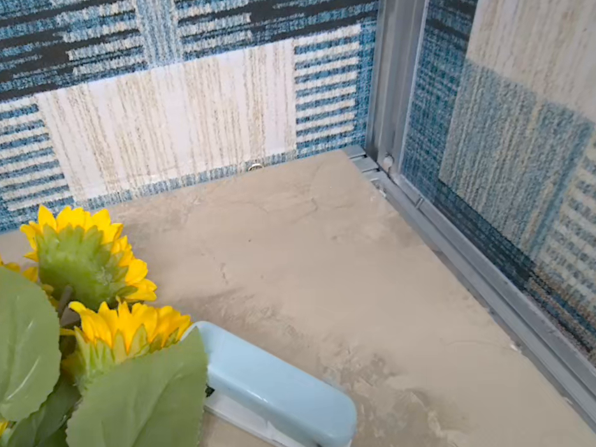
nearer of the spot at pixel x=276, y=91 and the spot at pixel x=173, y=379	the spot at pixel x=173, y=379
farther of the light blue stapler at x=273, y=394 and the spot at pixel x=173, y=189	the spot at pixel x=173, y=189
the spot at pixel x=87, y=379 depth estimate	0.223m
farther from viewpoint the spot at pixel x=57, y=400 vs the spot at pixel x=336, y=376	the spot at pixel x=336, y=376
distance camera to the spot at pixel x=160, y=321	0.233m
